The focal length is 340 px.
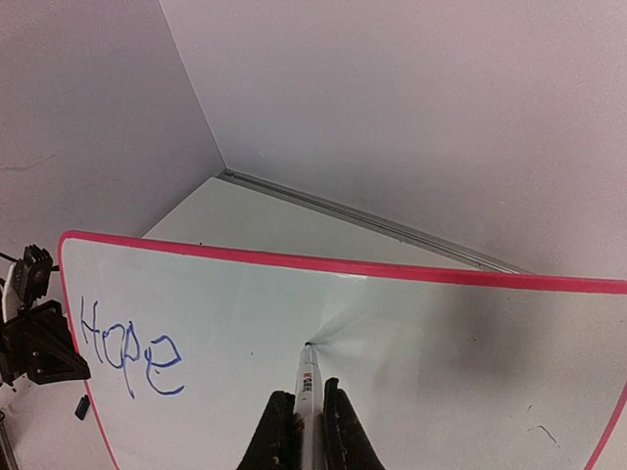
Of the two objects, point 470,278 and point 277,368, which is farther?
point 277,368

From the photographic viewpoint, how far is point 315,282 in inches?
6.23

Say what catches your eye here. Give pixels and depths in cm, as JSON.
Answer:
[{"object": "white marker", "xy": [309, 392], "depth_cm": 8.9}]

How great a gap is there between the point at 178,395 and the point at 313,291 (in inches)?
5.45

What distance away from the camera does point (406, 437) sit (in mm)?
152

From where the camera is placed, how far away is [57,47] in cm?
40.5

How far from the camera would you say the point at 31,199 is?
46.4 cm

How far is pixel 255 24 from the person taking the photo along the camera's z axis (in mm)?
433

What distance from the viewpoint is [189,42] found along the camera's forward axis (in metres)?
0.549

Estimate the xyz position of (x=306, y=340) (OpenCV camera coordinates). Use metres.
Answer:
(0.000, 0.053, 0.165)

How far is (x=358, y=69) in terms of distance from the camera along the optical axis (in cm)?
39.5

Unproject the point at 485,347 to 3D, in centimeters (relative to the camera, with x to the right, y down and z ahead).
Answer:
(8.1, 5.1, 13.3)

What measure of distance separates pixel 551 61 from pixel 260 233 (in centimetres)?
50.2

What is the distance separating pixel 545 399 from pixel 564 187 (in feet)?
0.978

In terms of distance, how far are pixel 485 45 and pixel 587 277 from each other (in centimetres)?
33.1

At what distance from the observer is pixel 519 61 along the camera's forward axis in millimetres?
259

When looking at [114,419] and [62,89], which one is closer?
[114,419]

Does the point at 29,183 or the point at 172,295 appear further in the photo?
the point at 29,183
